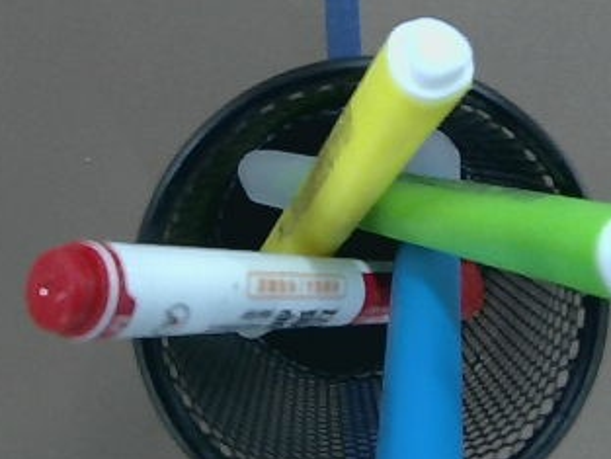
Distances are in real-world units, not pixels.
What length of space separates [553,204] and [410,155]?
0.027m

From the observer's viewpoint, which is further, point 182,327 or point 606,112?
point 606,112

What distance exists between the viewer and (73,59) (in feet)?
0.853

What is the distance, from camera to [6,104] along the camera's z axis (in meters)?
0.262

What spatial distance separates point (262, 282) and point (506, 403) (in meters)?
0.061

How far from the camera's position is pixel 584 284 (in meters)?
0.150

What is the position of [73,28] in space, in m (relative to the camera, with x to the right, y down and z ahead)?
(-0.067, -0.058, 0.259)

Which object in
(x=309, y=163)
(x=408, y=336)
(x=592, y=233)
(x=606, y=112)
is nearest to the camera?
(x=592, y=233)

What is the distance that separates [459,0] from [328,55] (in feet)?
0.137

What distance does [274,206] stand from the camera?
0.786 ft

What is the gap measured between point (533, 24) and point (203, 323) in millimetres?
151

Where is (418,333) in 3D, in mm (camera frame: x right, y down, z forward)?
(22, 20, 176)

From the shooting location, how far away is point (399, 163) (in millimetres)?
167

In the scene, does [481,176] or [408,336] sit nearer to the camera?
[408,336]

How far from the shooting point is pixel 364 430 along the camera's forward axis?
8.68 inches

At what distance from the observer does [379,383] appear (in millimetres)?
256

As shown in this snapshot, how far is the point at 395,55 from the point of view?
0.473ft

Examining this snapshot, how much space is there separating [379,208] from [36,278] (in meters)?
0.080

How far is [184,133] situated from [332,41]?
0.167 ft

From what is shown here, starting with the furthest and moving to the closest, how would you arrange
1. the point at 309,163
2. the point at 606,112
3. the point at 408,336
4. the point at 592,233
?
the point at 606,112, the point at 309,163, the point at 408,336, the point at 592,233

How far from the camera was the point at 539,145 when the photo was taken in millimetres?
181

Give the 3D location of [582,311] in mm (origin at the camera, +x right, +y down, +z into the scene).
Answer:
(54, 16, 177)

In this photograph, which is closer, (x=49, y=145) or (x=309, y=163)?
(x=309, y=163)
